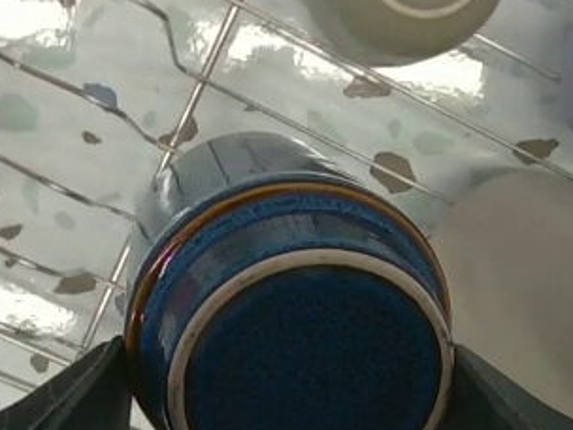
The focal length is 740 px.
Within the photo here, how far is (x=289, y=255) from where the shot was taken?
0.386ft

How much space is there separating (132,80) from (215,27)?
1.60 inches

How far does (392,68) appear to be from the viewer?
31.4 cm

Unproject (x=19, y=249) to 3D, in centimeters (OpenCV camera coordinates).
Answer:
(-11.6, 1.5, 32.3)

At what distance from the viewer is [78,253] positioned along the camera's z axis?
325 millimetres

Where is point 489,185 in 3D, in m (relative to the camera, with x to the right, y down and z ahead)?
(0.079, -0.011, 0.292)

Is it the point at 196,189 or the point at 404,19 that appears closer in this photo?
the point at 196,189

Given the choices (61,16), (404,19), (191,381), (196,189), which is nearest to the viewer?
(191,381)

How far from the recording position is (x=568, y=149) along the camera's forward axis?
0.32 m

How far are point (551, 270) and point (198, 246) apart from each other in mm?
123

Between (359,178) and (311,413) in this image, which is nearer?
(311,413)

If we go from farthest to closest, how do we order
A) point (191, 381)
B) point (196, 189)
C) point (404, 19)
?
point (404, 19) > point (196, 189) > point (191, 381)

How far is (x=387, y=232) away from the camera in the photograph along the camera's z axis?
13.0cm

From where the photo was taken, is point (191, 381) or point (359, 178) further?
point (359, 178)

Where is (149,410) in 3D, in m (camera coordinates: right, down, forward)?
(-0.025, 0.036, 0.133)

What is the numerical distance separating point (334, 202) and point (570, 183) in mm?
176

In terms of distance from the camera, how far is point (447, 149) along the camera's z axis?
1.053ft

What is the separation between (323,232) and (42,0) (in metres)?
0.23

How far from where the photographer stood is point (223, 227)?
0.13m

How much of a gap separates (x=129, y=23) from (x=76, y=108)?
41 millimetres

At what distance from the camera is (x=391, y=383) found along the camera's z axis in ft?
0.42

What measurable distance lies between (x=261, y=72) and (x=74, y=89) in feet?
0.26

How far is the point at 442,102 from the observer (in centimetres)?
31.7
